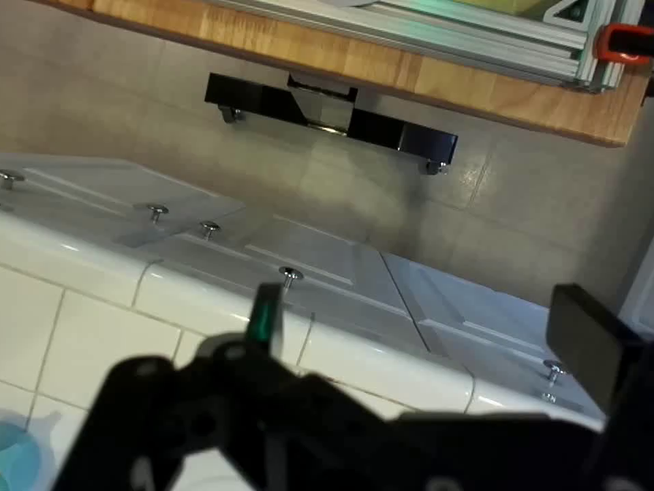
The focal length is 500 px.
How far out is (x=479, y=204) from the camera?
1.25m

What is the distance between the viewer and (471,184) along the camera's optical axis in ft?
4.08

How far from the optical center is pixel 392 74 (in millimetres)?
465

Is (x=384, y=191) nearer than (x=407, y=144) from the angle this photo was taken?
No

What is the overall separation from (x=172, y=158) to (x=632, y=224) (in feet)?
3.80

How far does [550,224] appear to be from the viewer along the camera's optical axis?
124.6cm

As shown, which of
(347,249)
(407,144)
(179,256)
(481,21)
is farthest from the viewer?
(407,144)

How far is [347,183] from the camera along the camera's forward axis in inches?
49.59

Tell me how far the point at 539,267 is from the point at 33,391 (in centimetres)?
113.9

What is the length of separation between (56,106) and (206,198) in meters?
0.65

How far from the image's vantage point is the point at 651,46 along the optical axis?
1.224 feet

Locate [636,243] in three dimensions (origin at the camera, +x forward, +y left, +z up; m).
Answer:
(1.236, -0.762, 0.006)

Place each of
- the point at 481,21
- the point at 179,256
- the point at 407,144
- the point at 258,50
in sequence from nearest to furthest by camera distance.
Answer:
the point at 481,21 < the point at 258,50 < the point at 179,256 < the point at 407,144

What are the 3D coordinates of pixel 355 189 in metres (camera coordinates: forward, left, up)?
(1.260, -0.071, 0.142)

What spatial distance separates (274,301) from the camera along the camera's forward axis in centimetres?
14.4

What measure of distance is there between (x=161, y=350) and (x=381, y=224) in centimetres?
87.8

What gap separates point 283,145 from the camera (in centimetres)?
125.5

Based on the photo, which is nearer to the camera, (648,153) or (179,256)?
(179,256)

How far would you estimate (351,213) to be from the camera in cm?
126.8

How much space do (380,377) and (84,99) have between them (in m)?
1.16

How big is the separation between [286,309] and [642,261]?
1.04 m

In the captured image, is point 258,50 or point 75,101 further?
point 75,101

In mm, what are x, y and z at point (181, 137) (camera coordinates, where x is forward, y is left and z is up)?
(1265, 369, 274)
